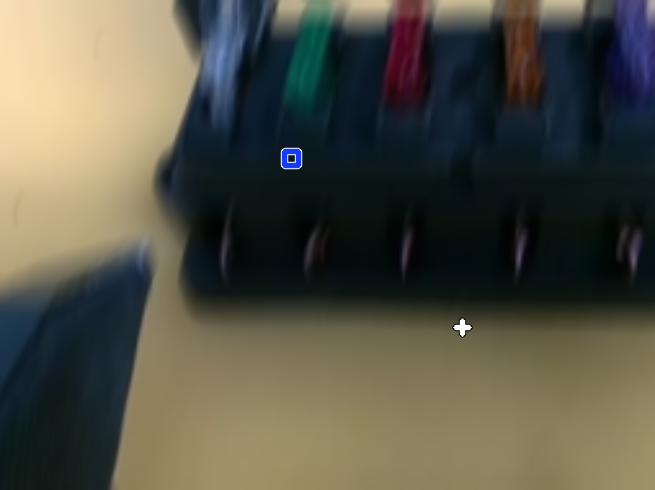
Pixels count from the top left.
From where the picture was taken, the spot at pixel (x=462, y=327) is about 0.13 metres away.
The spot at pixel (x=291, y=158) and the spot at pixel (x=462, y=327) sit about 0.04 metres from each other.
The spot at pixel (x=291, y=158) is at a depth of 0.12 metres.
